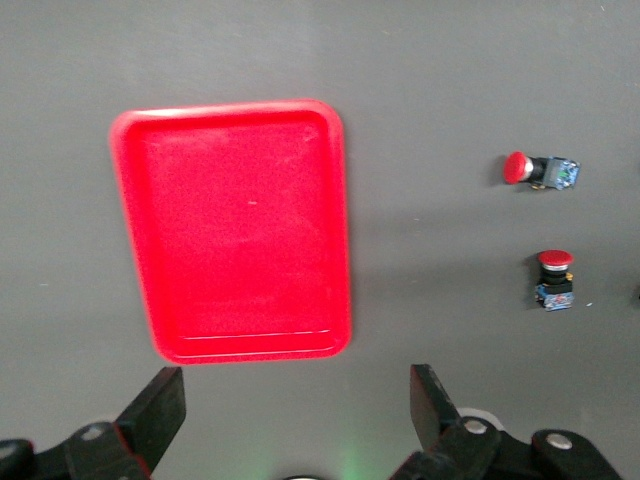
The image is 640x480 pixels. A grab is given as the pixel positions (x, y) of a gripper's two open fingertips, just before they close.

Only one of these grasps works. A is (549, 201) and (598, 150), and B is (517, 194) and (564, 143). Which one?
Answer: B

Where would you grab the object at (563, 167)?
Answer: [[532, 195], [544, 148]]

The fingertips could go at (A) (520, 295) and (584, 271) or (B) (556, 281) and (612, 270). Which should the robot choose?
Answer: A

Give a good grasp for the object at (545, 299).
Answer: [[529, 281], [576, 275]]

